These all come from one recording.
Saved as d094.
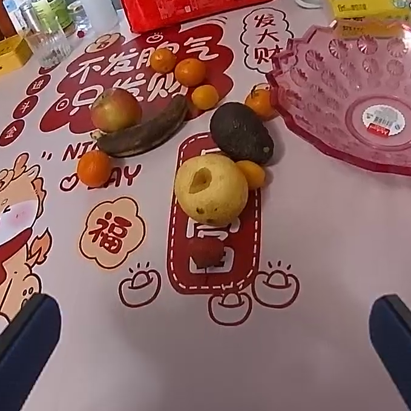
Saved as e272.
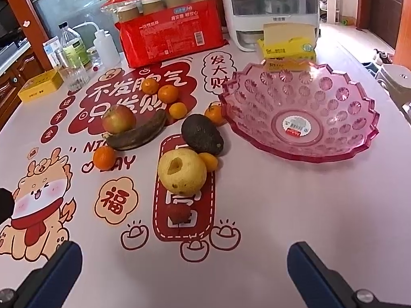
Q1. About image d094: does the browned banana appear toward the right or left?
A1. left

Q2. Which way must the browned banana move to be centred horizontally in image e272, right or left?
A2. right

